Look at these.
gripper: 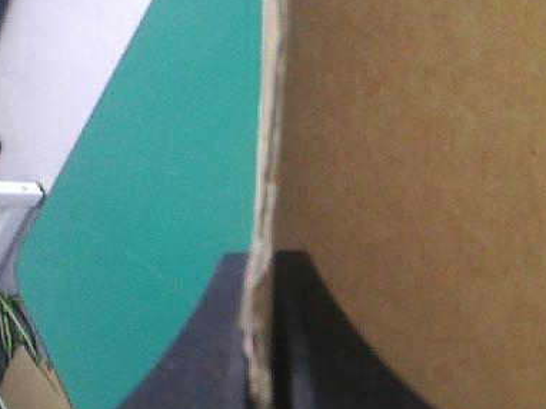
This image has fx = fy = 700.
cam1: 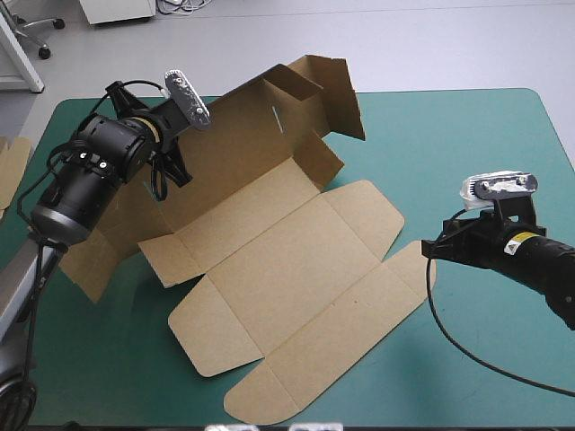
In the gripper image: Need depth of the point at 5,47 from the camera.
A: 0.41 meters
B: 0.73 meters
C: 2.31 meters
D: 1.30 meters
C: 2.31 meters
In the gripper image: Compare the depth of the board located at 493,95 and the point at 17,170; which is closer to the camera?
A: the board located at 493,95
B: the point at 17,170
A: the board located at 493,95
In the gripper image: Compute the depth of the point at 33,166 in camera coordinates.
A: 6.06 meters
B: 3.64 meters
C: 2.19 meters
C: 2.19 meters
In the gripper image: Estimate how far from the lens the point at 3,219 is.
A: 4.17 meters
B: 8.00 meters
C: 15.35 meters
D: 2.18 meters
D: 2.18 meters
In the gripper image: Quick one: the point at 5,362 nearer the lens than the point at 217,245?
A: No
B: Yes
A: No
